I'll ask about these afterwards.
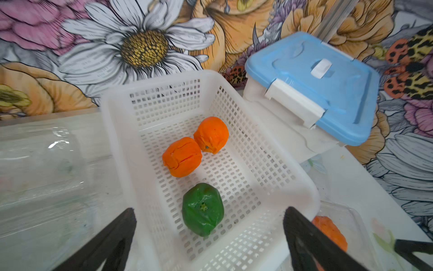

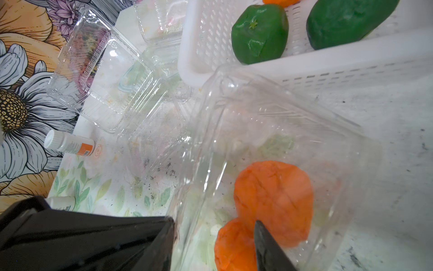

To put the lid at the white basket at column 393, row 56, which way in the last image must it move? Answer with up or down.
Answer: Up.
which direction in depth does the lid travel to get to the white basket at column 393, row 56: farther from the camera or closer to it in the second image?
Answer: Closer.
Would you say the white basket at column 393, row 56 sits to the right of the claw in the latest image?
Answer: Yes.
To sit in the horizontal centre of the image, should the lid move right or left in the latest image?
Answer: Right.
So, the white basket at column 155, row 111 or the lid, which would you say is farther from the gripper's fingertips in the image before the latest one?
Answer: The lid.
